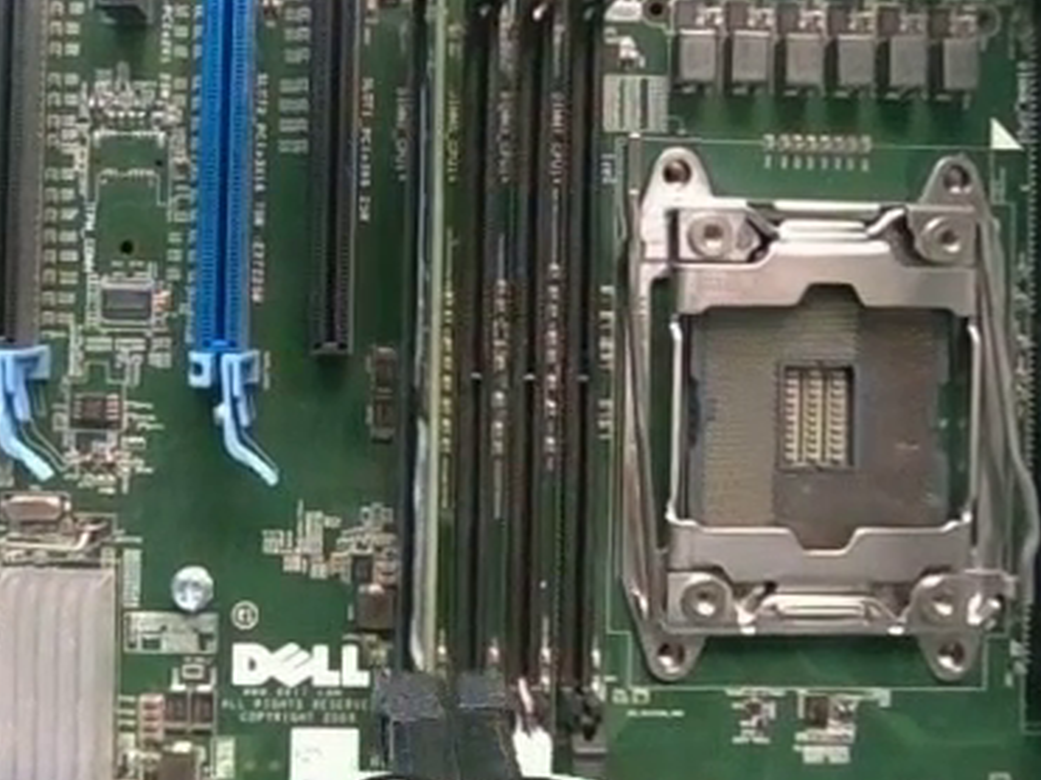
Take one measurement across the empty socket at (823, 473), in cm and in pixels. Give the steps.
Real size ~ 8.4 cm
Endpoints: (823, 203), (823, 635)
Size in pixels = 635 - 203 = 432 px
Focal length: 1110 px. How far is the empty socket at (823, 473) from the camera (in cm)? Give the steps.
Distance from the camera = focal length * real size / size in pixels = 1110 * 8.4 / 432 = 21.6 cm
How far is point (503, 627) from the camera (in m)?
0.212
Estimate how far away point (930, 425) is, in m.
0.216
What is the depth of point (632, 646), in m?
0.216
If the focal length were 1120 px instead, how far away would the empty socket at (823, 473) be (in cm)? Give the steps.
Distance from the camera = focal length * real size / size in pixels = 1120 * 8.4 / 432 = 21.8 cm
